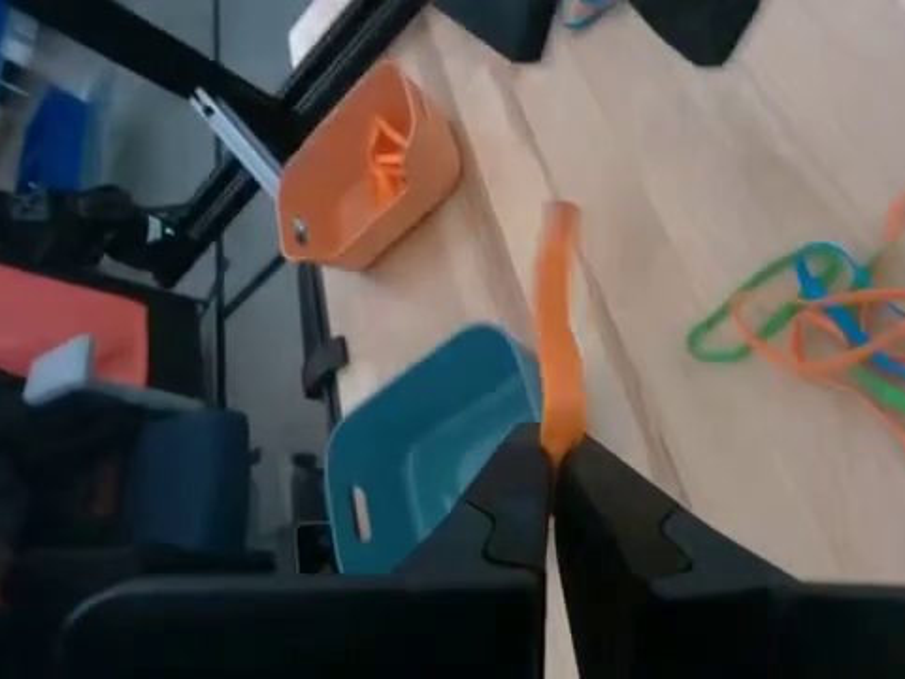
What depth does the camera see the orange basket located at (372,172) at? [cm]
Depth: 50.3 cm.
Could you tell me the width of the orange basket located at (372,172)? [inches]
Something like 6.3 in.
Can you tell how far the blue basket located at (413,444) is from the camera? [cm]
39.8 cm or so.
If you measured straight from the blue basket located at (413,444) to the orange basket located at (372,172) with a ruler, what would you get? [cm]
roughly 23.7 cm
